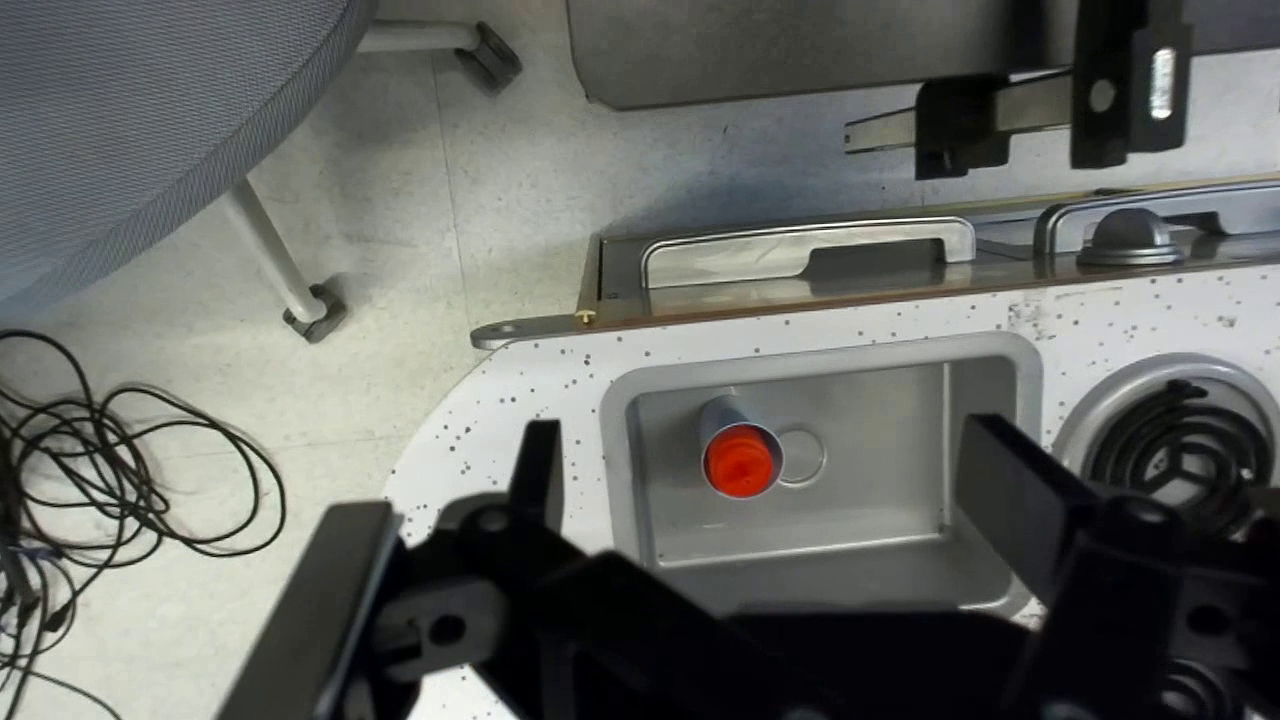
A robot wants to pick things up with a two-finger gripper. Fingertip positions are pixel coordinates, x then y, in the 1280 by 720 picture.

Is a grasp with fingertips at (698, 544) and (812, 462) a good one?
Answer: No

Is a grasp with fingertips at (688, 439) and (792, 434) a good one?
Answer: Yes

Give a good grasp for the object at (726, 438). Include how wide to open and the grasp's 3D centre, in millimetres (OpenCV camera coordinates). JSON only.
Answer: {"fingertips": [[684, 491], [799, 403]], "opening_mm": 86, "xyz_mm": [59, 52, 426]}

